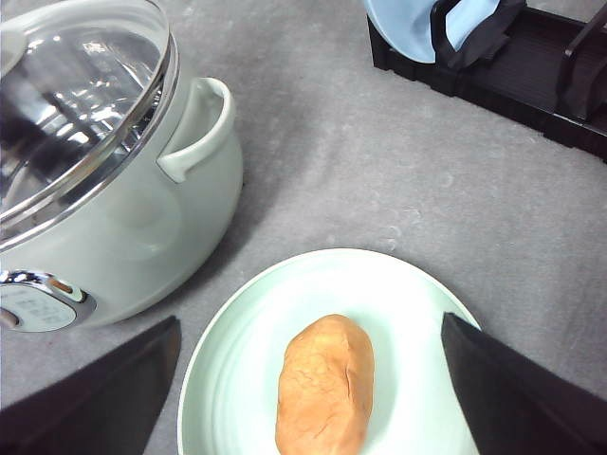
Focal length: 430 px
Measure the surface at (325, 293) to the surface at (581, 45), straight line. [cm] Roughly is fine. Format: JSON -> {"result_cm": 25}
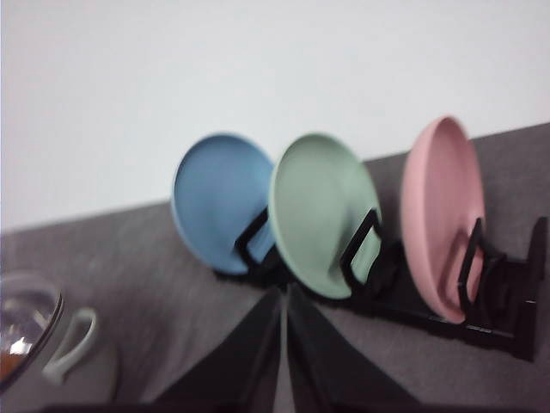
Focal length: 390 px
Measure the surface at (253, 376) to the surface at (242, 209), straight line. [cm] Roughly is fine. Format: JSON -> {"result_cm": 51}
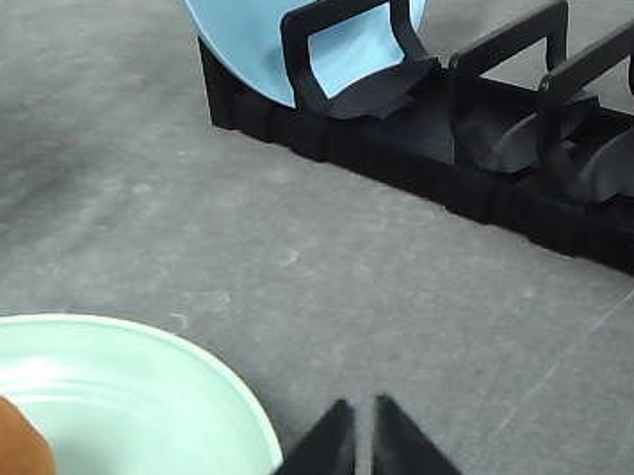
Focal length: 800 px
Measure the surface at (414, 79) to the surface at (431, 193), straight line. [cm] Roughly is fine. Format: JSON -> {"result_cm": 12}
